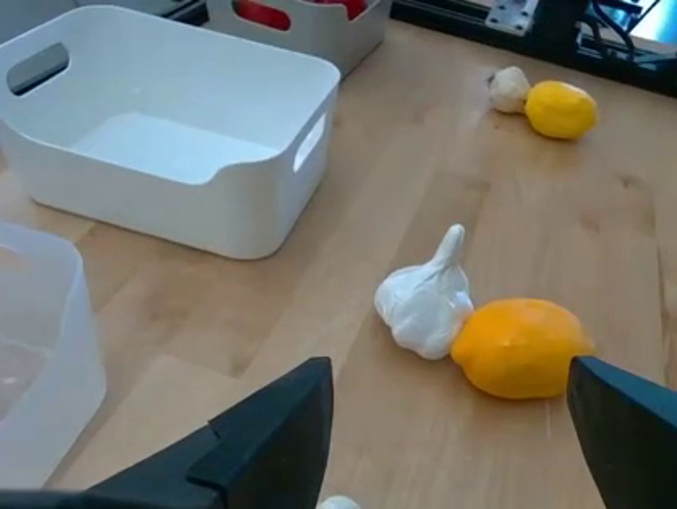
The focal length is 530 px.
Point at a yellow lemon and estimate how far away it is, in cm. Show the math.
Position in the image: (522, 337)
Edge pixels: (489, 392), (552, 304)
Apparent size = √((552 − 489)² + (392 − 304)²) = 108 px
Actual size ≈ 5.8 cm
Depth = focal length × actual size / apparent size = 530 × 5.8 / 108 = 28.5 cm
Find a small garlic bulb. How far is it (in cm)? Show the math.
Position in the image: (507, 83)
Edge pixels: (509, 67), (509, 112)
Apparent size = 112 − 67 = 45 px
Actual size ≈ 4.2 cm
Depth = focal length × actual size / apparent size = 530 × 4.2 / 45 = 49.5 cm
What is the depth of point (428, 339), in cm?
29.2
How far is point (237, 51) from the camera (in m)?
0.37
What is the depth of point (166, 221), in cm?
32.1
